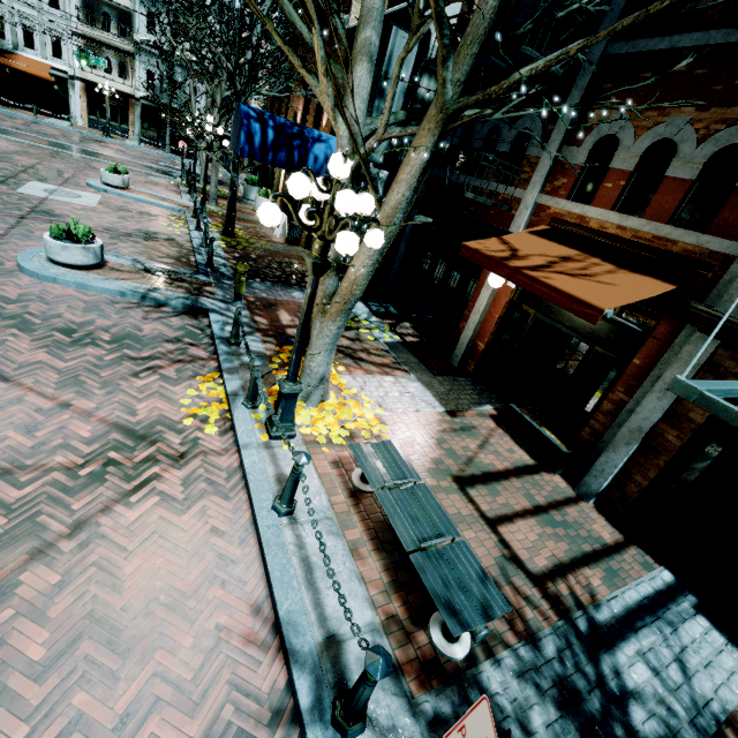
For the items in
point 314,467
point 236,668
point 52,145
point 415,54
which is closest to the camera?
point 236,668

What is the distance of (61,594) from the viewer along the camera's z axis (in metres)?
3.13

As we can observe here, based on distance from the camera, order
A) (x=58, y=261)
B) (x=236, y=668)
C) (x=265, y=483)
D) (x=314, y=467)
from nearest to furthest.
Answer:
(x=236, y=668) → (x=265, y=483) → (x=314, y=467) → (x=58, y=261)

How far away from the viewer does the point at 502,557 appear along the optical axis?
468 centimetres

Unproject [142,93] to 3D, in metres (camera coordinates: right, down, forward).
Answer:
(-19.04, -23.10, 31.00)

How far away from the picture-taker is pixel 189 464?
4668 mm

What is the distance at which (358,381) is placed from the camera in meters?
7.42

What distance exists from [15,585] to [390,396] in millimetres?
5533

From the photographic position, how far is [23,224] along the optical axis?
9.73 metres

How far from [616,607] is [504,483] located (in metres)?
1.99

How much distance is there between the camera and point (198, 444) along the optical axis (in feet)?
16.4

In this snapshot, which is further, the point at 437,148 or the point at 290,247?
the point at 290,247

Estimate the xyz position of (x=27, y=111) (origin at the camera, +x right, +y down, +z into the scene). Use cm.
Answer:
(-2665, -2009, 2877)

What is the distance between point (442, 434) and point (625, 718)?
401 centimetres

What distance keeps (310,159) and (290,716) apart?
12.1 metres

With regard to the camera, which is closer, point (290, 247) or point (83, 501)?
point (83, 501)

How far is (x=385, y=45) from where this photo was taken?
10.9 m

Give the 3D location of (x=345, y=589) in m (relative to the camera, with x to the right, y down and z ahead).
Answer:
(-0.24, 2.23, 3.72)

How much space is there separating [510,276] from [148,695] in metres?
6.43

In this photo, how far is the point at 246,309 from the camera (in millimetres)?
8812

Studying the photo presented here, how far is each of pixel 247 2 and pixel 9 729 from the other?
259 inches

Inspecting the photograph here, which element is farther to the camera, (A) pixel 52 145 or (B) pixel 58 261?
(A) pixel 52 145

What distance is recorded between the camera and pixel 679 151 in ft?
18.6
